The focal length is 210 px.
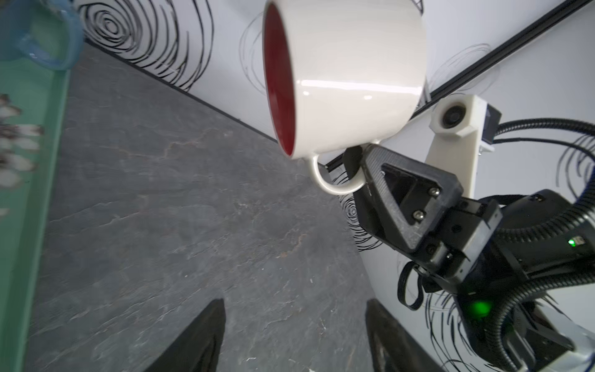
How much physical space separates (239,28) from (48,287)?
0.45m

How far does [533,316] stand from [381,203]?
0.682 ft

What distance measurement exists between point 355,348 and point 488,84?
818mm

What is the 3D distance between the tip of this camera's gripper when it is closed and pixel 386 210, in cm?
9.6

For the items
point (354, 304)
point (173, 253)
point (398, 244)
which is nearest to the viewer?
point (398, 244)

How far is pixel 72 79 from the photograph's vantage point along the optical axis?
0.28 metres

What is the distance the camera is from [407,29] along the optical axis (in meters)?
0.10

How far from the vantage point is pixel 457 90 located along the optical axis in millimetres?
699

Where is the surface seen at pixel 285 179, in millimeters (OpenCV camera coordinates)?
(-28, -24, 579)

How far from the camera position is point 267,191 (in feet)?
1.62

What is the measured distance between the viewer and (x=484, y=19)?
1.766ft

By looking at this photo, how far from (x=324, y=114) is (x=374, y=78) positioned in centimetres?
3.0

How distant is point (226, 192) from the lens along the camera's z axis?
39.4cm

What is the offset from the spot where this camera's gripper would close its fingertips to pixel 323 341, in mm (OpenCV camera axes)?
(57, 230, 317)

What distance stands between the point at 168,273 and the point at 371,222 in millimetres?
248

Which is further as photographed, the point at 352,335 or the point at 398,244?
the point at 352,335

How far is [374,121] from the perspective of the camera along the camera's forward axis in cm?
11.6

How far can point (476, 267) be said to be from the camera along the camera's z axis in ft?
0.65

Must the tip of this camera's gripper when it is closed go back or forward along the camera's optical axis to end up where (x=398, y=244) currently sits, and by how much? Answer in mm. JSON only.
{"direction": "forward", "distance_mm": 67}

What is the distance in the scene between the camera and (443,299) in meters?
0.63

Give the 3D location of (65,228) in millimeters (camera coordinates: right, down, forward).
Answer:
(-231, 37, 208)

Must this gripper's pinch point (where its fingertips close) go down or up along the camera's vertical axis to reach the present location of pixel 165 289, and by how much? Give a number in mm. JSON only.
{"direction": "down", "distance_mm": 61}

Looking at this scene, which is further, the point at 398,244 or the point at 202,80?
the point at 202,80

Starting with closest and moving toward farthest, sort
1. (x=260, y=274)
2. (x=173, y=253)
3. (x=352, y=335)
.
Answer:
(x=173, y=253), (x=260, y=274), (x=352, y=335)

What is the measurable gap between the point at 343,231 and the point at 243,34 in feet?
1.95

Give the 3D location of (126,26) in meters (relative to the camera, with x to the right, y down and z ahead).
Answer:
(-0.285, -0.257, 0.351)

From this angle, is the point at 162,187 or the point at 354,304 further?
the point at 354,304
